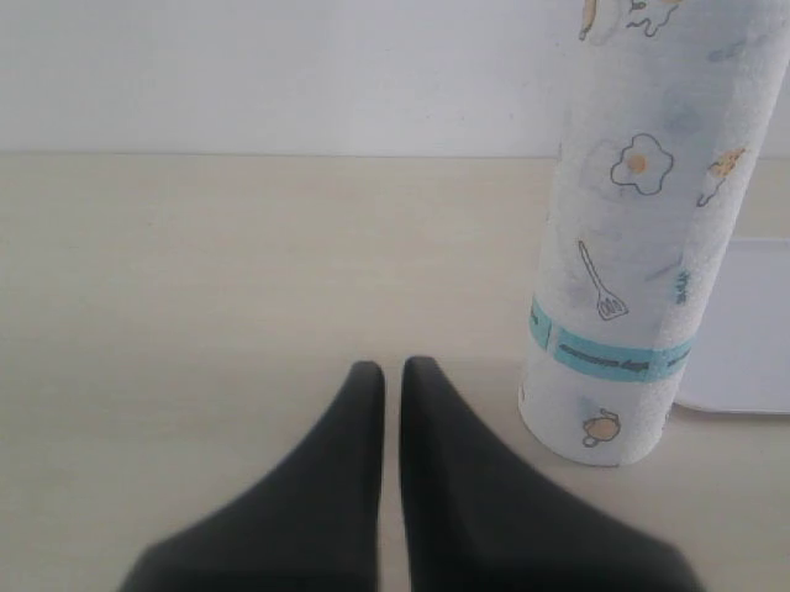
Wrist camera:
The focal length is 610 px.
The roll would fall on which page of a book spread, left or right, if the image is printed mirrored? left
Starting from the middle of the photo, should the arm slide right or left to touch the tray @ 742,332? right
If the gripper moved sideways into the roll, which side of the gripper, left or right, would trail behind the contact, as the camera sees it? left
